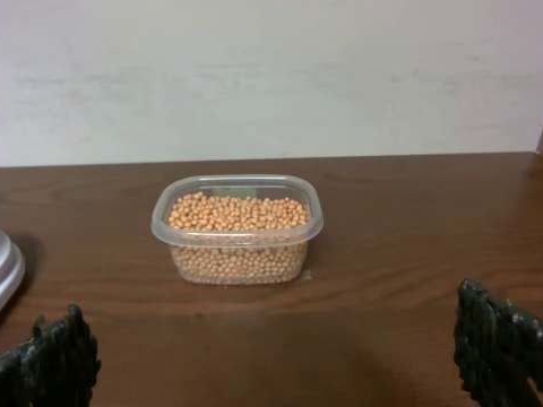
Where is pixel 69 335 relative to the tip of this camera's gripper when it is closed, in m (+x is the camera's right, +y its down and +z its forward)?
(-0.046, -0.003, -0.009)

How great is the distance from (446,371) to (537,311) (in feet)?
0.405

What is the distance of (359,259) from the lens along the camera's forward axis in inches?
15.69

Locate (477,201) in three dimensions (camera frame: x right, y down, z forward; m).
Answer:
(0.282, -0.002, 0.507)

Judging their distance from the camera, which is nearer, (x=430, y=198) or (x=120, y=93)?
(x=430, y=198)

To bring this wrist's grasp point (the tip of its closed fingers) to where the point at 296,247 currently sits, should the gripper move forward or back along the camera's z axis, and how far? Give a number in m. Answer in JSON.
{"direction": "forward", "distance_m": 0.237}

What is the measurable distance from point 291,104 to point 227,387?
440 mm

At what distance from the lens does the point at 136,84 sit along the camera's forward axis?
561 millimetres

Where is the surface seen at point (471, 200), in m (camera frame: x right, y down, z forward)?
(0.275, -0.004, 0.510)

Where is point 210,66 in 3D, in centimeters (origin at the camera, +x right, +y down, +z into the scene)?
(-9.2, -20.9, 55.4)

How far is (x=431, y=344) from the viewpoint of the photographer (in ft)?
0.997

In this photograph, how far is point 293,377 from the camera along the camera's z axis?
27.7cm

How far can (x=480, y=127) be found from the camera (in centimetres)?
62.7

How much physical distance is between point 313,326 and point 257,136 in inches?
14.59

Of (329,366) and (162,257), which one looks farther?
(162,257)

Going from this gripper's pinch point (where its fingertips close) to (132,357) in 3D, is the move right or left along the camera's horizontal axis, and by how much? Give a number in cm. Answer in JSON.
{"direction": "left", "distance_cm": 10.8}

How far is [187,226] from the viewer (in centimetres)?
34.8

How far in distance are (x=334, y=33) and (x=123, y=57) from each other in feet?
1.037

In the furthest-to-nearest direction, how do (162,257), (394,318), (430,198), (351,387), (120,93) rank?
(120,93) → (430,198) → (162,257) → (394,318) → (351,387)

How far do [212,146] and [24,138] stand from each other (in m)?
0.311

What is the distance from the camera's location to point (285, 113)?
1.956ft

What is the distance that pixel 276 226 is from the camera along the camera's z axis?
1.180 ft

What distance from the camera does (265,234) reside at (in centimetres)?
31.7

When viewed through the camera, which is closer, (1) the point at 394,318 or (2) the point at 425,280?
(1) the point at 394,318

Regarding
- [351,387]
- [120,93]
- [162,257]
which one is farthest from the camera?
[120,93]

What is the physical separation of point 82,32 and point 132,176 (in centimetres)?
22.1

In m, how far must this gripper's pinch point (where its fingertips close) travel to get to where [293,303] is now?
0.255
